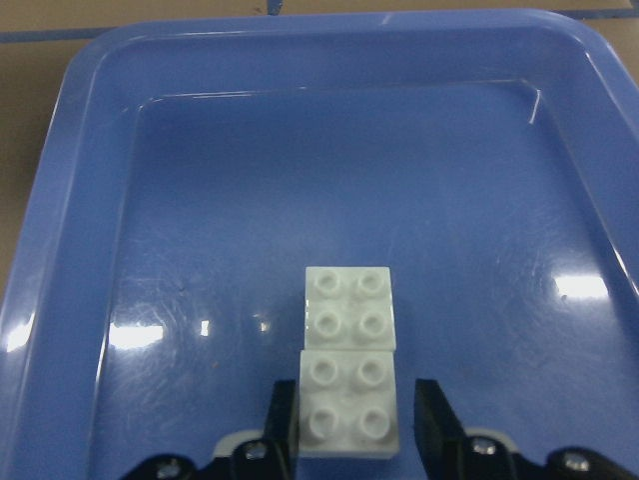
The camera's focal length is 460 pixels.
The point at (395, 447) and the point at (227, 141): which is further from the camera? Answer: point at (227, 141)
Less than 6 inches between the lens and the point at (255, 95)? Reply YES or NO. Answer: NO.
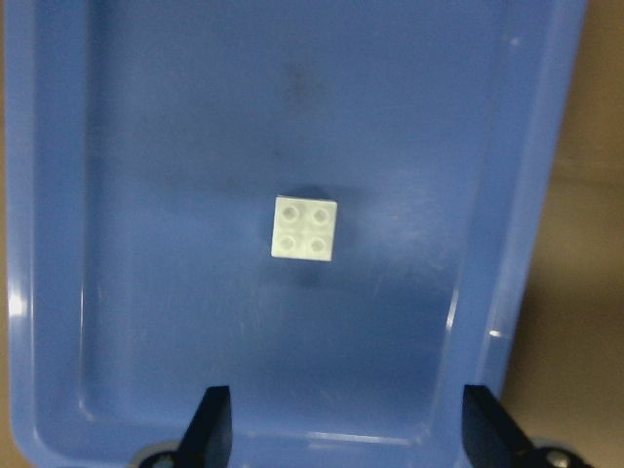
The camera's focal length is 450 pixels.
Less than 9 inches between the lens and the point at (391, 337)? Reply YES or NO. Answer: NO.
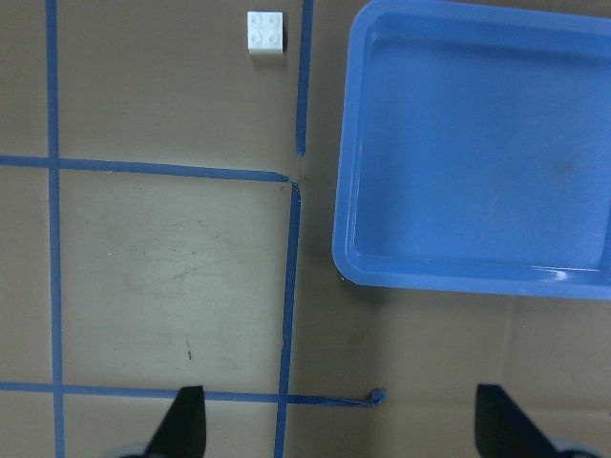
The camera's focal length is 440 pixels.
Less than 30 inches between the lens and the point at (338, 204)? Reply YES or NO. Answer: YES.
